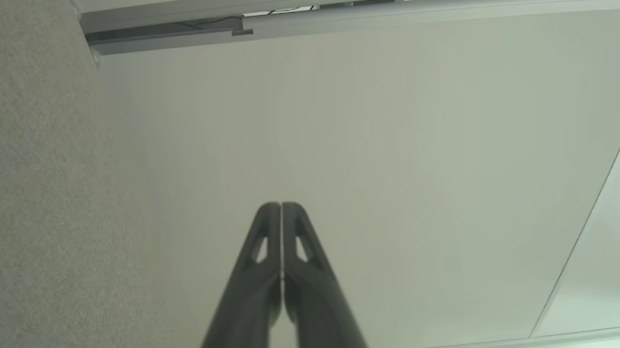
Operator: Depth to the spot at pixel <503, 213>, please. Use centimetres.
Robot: 83.7
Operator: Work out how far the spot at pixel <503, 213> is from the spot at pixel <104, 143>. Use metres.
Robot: 0.802
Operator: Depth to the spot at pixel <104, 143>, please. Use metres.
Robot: 0.323
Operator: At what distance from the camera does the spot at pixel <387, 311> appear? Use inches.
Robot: 39.6
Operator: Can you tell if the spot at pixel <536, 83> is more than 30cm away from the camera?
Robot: yes
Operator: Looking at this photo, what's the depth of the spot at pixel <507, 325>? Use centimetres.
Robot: 111.8
